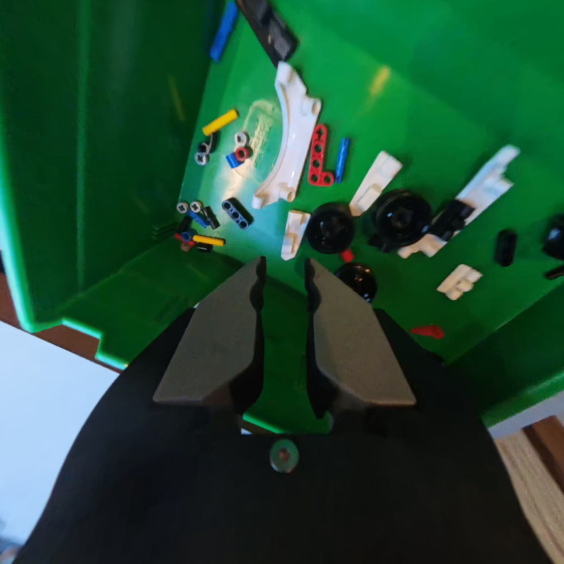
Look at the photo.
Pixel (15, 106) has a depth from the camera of 2.9 in.
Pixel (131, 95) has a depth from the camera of 4.1 in.
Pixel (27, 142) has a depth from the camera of 3.1 in.
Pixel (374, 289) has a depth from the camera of 6.9 in.
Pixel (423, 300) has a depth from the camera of 7.5 in.
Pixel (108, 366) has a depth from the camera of 7.1 in.
